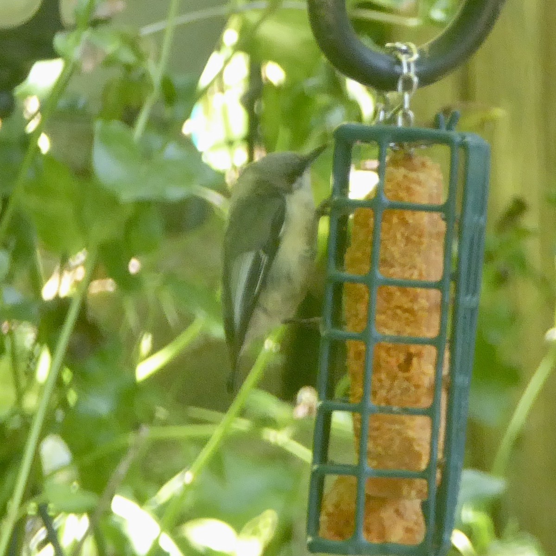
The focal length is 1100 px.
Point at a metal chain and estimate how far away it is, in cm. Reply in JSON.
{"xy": [405, 78], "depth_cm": 36.6}
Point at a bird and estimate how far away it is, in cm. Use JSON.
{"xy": [267, 248], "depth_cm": 49.0}
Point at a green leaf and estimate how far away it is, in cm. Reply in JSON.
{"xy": [146, 167], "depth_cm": 43.2}
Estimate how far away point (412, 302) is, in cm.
39.2
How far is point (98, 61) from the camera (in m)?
0.443
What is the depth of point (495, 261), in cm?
51.4
